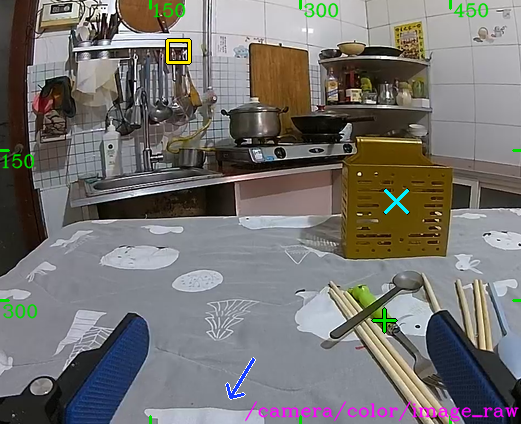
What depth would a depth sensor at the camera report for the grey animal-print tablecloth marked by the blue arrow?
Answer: 21.0 cm
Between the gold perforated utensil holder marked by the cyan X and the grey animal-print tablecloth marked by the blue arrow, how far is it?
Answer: 32.8 cm
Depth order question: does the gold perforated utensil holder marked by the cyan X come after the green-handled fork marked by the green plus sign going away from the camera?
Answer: Yes
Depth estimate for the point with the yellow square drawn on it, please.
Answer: 154.7 cm
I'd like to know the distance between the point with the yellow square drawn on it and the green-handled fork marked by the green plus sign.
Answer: 164.5 cm
